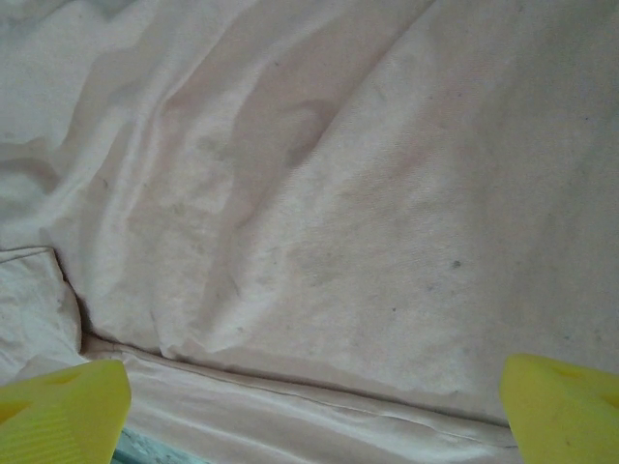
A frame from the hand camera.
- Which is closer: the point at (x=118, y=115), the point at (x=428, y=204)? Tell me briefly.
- the point at (x=428, y=204)
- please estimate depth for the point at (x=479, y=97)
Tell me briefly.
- 16.2 centimetres or so.
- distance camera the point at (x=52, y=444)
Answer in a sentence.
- It's roughly 6.9 centimetres from the lens.
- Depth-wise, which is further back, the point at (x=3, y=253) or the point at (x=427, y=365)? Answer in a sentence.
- My answer is the point at (x=3, y=253).
